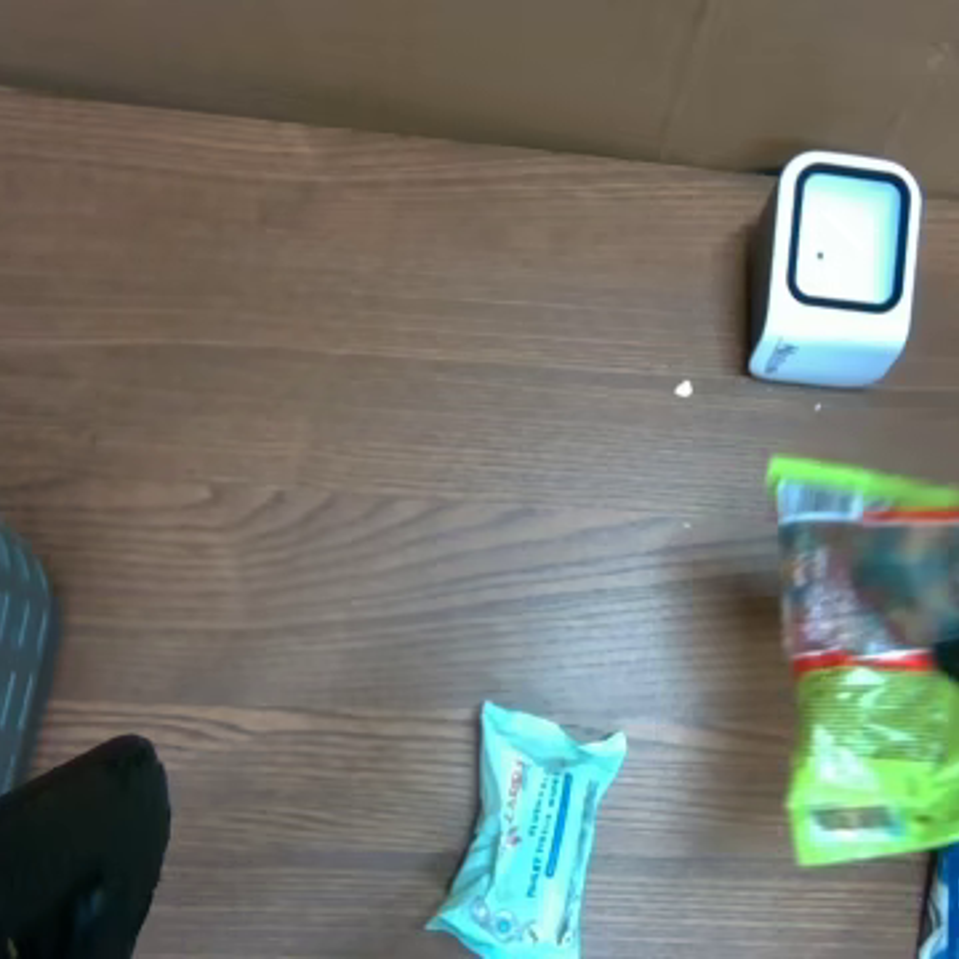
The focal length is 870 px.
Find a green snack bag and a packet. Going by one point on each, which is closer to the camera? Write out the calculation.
Green snack bag: pixel (917, 558), depth ~ 37.3 cm
Packet: pixel (510, 915), depth ~ 41.9 cm
Depths: 37.3 < 41.9
Closer: green snack bag
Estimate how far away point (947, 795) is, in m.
0.360
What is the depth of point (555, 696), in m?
0.488
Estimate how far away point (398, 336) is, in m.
0.539
